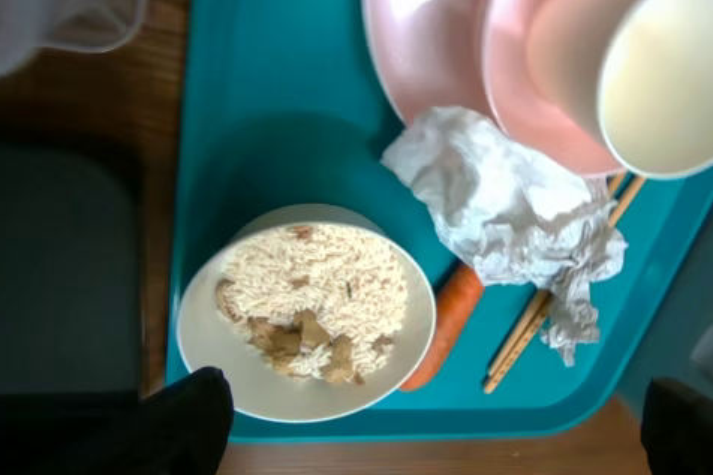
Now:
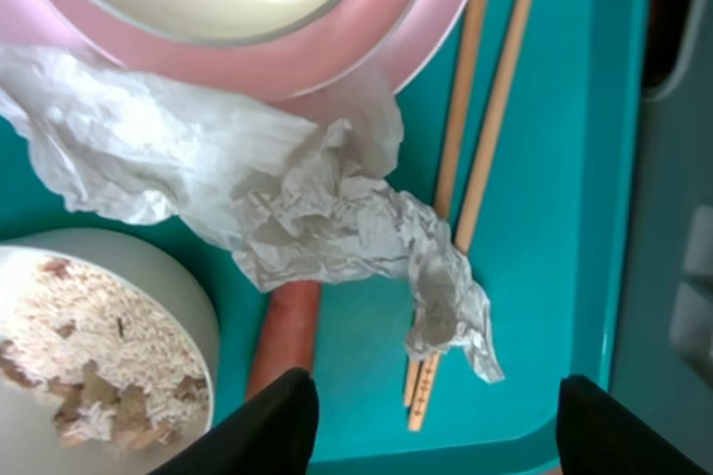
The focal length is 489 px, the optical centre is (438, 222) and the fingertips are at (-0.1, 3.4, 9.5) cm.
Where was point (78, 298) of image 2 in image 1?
[316, 260]
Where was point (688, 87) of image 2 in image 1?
out of view
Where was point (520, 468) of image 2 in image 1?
[541, 428]
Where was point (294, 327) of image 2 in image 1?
[465, 309]
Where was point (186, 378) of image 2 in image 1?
[381, 336]
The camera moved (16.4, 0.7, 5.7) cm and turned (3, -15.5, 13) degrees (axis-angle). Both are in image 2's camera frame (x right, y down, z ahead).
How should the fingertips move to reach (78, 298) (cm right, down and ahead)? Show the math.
In image 1: (316, 260)
Lens distortion: small
Without the rotation = (316, 260) rotated by (-3, 15.5, -13) degrees = (464, 296)
Parallax in x = 464 - 78 = 386 px
Pixels from centre = 464 - 438 = 26 px
Depth = (focal length * move right - pixels from centre * move ahead) / parallax = (489 * 16.4 - 26 * 5.7) / 386 = (8019.6 - 148.2) / 386 = 7871.4 / 386 = 20.4 cm
Right of the camera ~ -15.2 cm
Down from the camera ~ 3.3 cm
From the fingertips = (right, down, depth) - fingertips = (-15.2, 3.3, 20.4) - (-0.1, 3.4, 9.5) = (-15.1, -0.1, 10.9) cm
Would the fingertips close on that exact spot? no
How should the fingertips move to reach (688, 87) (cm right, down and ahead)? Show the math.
In image 1: out of view, so can't triangulate
Depth ~ 17.7 cm
Right of the camera = (x - centre x) * depth / focal length = (688 - 438) * 17.7 / 489 = 9.0 cm
Down from the camera = (y - centre y) * depth / focal length = (87 - 222) * 17.7 / 489 = -4.9 cm
From the fingertips = (right, down, depth) - fingertips = (9.0, -4.9, 17.7) - (-0.1, 3.4, 9.5) = (9.1, -8.3, 8.2) cm
Would the fingertips close on that exact spot? no
